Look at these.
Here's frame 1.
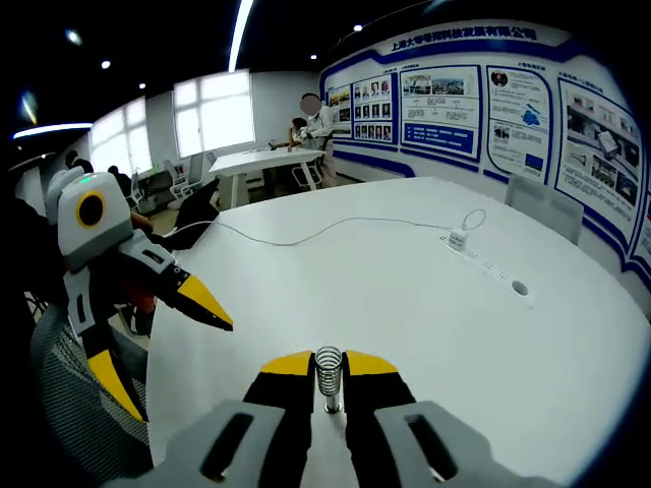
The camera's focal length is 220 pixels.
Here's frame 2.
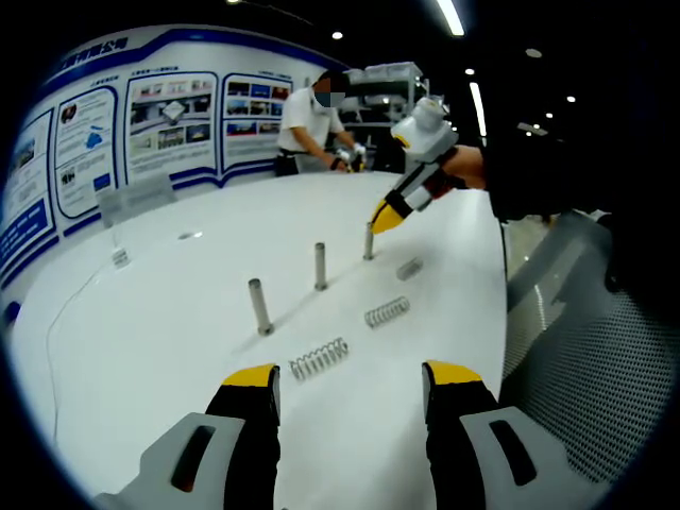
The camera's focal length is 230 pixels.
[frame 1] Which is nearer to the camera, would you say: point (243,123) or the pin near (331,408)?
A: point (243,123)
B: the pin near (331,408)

B

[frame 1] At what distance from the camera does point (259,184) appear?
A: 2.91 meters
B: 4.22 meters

B

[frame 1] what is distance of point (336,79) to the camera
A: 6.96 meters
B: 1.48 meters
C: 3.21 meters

C

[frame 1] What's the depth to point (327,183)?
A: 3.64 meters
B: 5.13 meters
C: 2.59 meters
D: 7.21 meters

C

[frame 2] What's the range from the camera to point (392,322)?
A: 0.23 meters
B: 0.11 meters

A

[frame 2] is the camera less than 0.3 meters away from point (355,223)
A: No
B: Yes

A

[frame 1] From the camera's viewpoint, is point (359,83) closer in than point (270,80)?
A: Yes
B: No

A

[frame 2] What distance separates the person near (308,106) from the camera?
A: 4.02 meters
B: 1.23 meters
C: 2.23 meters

B

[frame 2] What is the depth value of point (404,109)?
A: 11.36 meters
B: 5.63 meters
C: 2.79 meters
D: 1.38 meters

C

